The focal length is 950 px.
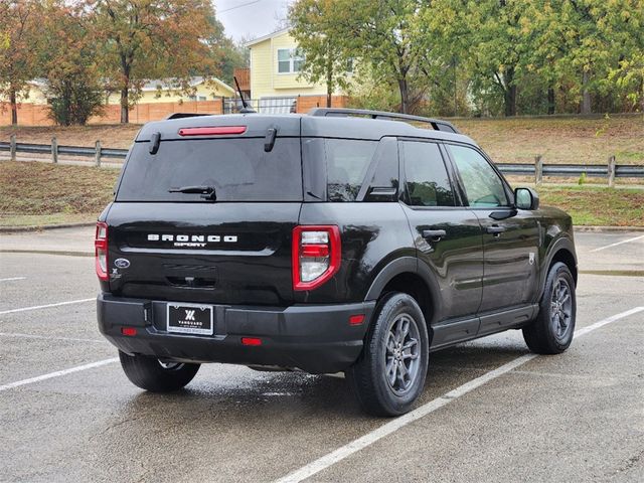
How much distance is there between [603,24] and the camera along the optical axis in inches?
1499

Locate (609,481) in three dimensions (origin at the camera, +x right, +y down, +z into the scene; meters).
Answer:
(1.46, 1.22, 4.86)

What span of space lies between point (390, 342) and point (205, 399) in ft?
4.77

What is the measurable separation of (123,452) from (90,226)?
1967cm

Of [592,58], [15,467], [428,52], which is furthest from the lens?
[428,52]

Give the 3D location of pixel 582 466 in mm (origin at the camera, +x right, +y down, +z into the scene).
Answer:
(1391, 1203, 5102)

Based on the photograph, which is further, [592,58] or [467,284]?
[592,58]

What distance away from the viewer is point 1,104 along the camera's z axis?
58.1m

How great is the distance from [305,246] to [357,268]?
366 millimetres

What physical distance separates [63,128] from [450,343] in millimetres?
46626

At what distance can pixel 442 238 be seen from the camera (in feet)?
21.8

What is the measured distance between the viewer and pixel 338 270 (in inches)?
223

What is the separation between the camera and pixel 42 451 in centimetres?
547

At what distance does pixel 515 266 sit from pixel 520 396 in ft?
4.23

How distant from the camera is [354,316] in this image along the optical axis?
5758mm

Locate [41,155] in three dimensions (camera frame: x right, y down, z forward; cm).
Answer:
(-1156, -355, 3934)

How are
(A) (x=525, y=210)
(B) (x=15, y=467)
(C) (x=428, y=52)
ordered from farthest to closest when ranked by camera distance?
(C) (x=428, y=52), (A) (x=525, y=210), (B) (x=15, y=467)

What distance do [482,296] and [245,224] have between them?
2.20m

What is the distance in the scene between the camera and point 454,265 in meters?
6.77

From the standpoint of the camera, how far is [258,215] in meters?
5.78

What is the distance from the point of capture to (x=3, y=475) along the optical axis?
5.04 meters

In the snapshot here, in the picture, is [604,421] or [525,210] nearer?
[604,421]

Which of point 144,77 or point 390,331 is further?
point 144,77
